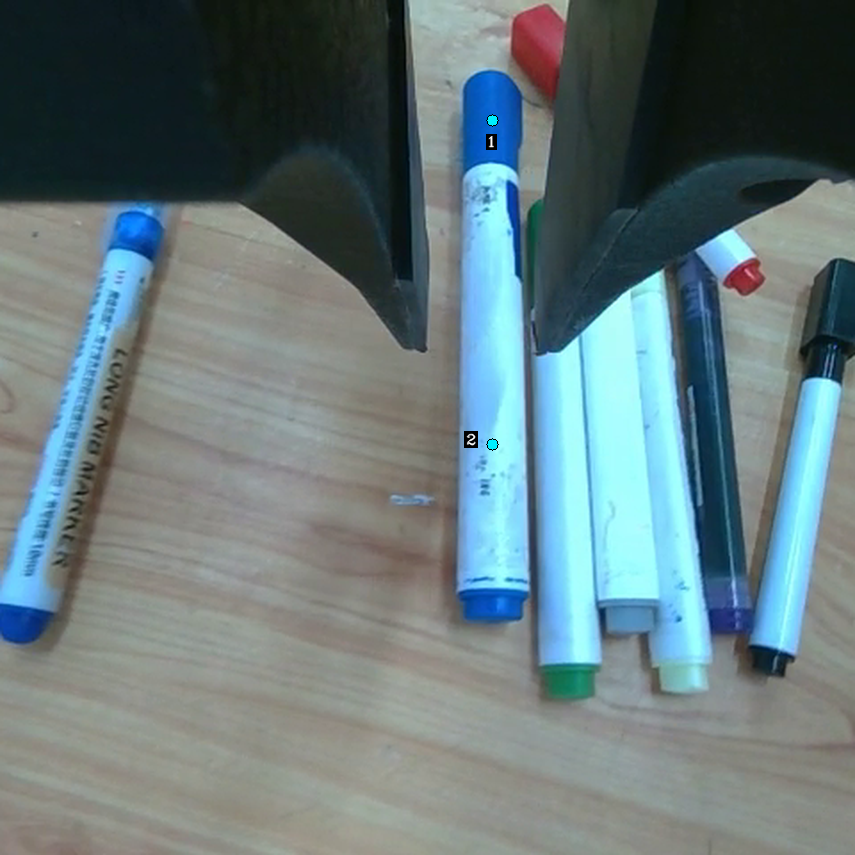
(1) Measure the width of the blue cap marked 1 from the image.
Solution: I'd say 1.5cm.
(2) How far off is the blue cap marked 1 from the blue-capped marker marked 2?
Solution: Around 9.1cm, point to point.
